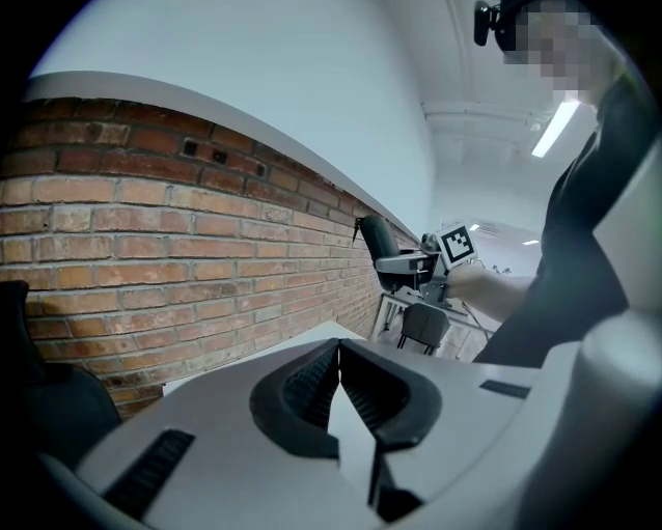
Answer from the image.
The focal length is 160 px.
### In terms of distance to the camera, which is greater: the case @ x=378, y=239 or the spot at pixel x=271, y=235?
the spot at pixel x=271, y=235

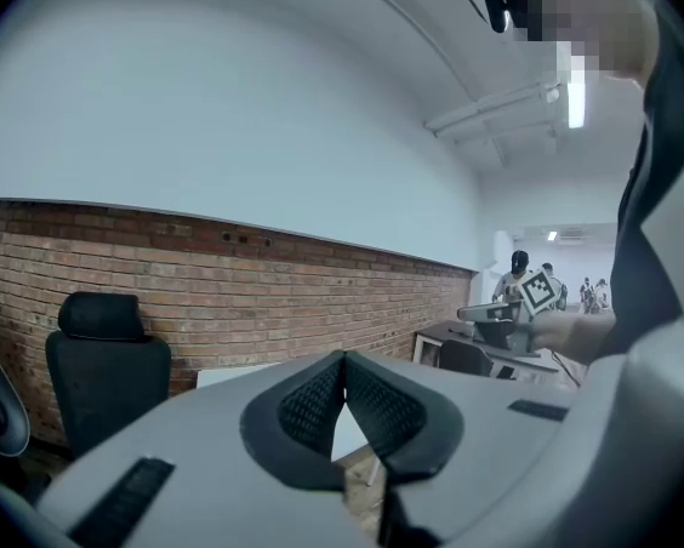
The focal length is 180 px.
### In terms of distance to the camera, which is greater: the spot at pixel x=353, y=108 or the spot at pixel x=433, y=176?
the spot at pixel x=433, y=176

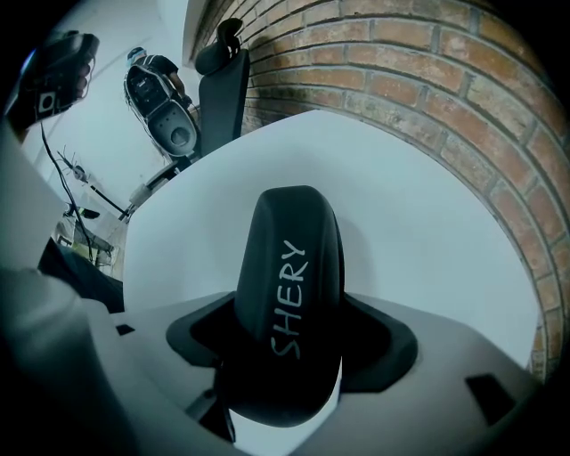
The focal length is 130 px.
### In terms of distance to the camera, which is greater: the white table @ x=409, y=222 or the spot at pixel x=291, y=243?
the white table @ x=409, y=222

